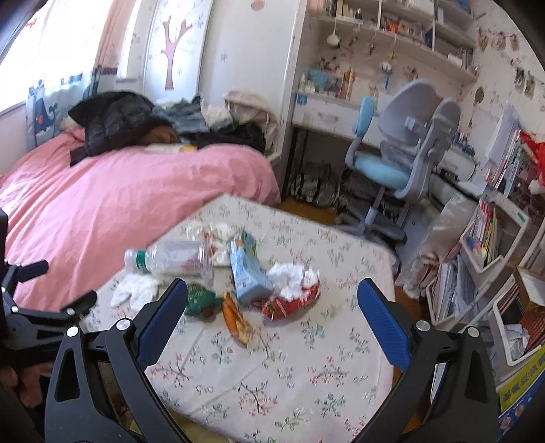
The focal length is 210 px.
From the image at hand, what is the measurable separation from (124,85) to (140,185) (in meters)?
1.416

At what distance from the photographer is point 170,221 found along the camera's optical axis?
0.449 m

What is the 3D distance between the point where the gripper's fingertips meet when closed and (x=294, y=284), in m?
0.188

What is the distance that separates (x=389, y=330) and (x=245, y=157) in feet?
2.582

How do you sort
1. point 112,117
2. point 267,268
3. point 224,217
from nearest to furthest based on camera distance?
point 267,268
point 224,217
point 112,117

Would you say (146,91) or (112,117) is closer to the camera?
(112,117)

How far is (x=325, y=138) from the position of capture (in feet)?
5.224

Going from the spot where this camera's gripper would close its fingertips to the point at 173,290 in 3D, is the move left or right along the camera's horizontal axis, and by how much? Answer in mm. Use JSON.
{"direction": "left", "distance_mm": 50}

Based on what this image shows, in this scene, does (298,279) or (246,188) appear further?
(246,188)

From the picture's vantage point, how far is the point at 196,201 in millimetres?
520

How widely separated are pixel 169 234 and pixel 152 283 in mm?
144

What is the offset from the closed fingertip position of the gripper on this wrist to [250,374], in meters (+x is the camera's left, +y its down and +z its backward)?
(0.029, 0.165, -0.093)

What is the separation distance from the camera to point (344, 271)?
0.418 m

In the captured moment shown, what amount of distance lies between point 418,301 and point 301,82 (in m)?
1.412

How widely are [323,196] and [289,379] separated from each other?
1388mm

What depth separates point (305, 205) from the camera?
154.1 centimetres

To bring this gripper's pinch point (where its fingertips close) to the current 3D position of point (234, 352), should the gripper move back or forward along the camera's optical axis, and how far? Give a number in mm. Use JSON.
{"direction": "forward", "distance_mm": 120}

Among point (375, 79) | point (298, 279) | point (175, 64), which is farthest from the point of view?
point (375, 79)

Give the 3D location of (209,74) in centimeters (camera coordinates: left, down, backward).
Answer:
(40.8, -97.0, -110.0)

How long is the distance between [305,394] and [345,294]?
0.207 meters

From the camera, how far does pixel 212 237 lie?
418 millimetres

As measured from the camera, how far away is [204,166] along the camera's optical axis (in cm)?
63.8

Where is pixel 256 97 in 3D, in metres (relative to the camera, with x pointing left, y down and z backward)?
(0.076, -0.637, -0.950)

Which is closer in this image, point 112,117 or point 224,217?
point 224,217

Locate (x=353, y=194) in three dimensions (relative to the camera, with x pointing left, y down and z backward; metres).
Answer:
(-0.595, -0.195, -1.445)

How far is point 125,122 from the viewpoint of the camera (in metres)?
0.703

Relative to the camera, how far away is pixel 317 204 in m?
1.532
